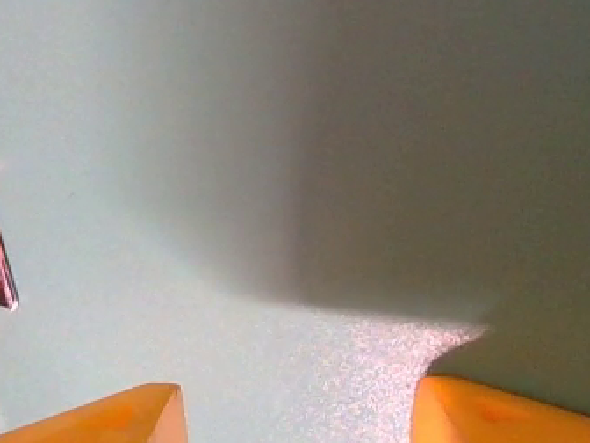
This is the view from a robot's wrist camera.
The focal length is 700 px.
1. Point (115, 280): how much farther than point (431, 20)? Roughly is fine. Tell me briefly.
I'd say 6 cm.
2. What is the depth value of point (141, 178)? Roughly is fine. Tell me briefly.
It's about 11 cm away.
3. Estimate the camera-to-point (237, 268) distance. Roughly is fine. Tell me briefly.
Point (237, 268) sits about 11 cm away.
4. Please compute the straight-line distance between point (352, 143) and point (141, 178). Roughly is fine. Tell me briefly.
I get 5 cm.
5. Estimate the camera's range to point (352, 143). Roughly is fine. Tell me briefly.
I'd estimate 8 cm.
